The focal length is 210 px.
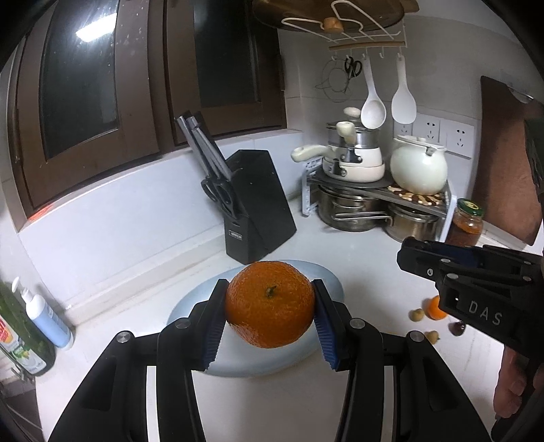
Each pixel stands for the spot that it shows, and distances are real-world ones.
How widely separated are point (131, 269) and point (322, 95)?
70.3 centimetres

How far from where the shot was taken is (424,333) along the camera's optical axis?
0.814 feet

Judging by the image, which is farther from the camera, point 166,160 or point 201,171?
point 201,171

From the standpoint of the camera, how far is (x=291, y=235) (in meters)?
0.535

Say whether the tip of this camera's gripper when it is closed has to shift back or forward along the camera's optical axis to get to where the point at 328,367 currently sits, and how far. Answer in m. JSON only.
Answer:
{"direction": "forward", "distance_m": 0.112}

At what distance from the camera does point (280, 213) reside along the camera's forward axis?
46.8 cm

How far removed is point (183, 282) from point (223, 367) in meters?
0.229

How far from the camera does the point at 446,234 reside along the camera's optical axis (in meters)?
0.340

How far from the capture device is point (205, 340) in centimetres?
6.7

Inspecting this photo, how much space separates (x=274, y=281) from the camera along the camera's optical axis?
0.095 metres

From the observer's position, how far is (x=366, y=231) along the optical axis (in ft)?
1.753

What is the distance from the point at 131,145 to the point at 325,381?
515 mm

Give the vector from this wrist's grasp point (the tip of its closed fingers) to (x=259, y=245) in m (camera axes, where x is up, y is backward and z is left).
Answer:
(0.002, -0.322, 0.021)

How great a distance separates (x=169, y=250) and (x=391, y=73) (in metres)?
0.696

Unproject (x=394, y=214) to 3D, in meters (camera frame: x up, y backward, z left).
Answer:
(0.041, -0.457, -0.314)

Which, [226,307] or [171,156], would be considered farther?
[171,156]

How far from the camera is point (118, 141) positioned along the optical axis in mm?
299

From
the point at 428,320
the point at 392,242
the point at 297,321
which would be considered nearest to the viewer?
the point at 297,321

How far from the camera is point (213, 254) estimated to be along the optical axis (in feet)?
1.630

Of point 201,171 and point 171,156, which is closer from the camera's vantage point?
point 171,156

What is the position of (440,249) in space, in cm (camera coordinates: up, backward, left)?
(-1.6, -13.0, -14.1)

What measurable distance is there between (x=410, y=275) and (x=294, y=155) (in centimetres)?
34.9

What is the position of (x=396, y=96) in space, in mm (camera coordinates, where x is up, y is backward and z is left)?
(327, -362, -308)

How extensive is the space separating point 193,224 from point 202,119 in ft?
0.792

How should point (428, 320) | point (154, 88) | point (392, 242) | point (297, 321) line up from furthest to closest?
point (392, 242)
point (154, 88)
point (428, 320)
point (297, 321)

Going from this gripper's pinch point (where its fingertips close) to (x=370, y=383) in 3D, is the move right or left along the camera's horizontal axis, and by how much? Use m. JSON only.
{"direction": "right", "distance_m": 0.030}

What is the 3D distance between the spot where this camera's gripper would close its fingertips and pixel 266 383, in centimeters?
20.0
